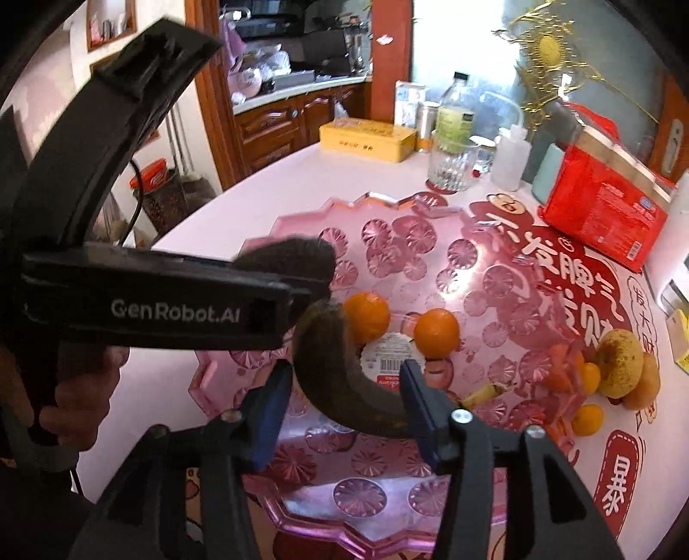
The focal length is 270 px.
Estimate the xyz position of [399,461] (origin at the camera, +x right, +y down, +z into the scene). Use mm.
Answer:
(36, 109, 147)

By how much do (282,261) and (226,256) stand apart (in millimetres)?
203

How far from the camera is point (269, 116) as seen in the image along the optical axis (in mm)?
1110

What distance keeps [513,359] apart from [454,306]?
7.6 centimetres

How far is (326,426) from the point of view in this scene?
165mm

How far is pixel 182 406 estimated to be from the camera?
187 mm

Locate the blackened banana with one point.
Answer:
(340, 379)

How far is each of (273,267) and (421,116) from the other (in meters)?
0.51

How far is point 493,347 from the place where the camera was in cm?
19.7

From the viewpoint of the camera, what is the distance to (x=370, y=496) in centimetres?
11.9

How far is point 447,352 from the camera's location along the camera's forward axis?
7.57 inches

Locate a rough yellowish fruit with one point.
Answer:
[618, 364]

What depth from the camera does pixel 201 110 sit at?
793mm

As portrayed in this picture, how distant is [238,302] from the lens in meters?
0.07

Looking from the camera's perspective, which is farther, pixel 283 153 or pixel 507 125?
pixel 283 153

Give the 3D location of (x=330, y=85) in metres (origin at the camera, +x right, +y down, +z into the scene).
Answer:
(-0.098, -1.395, 1.322)

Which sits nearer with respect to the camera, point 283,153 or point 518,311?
point 518,311

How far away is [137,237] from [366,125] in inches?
50.24

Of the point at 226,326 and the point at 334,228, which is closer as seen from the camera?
the point at 226,326
